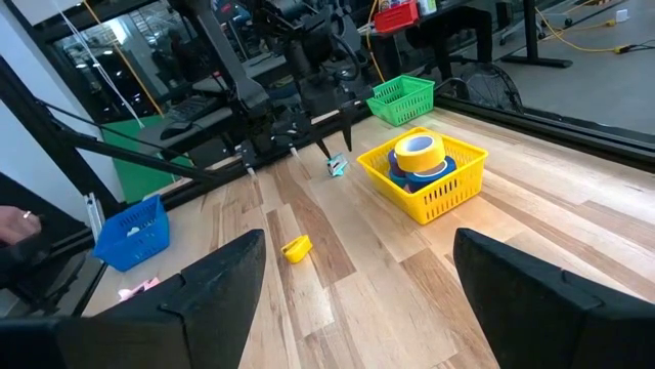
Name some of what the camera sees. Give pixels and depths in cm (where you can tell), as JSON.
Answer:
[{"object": "green basket", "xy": [401, 98]}, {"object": "tape rolls", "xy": [420, 158], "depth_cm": 39.8}]

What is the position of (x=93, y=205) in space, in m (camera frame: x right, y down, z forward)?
(-0.492, 0.042, 0.676)

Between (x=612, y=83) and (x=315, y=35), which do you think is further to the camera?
(x=612, y=83)

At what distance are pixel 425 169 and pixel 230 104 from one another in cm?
46.9

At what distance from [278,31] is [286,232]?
308 mm

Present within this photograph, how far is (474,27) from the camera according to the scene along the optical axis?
2.533 m

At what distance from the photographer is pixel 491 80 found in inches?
73.47

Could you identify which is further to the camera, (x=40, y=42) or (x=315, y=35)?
(x=40, y=42)

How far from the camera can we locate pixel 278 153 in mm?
761

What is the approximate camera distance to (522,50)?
3.230 metres

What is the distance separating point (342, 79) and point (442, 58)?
2.465m

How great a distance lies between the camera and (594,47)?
2707mm

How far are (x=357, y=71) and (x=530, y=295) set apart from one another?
466mm

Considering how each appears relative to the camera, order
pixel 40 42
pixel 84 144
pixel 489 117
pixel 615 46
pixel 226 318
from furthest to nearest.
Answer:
pixel 40 42
pixel 615 46
pixel 84 144
pixel 489 117
pixel 226 318

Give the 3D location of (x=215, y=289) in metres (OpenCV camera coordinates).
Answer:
(-0.025, 0.022, 0.070)

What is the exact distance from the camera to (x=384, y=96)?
78.9cm

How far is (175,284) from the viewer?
69 mm

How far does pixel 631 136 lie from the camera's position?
1718 millimetres
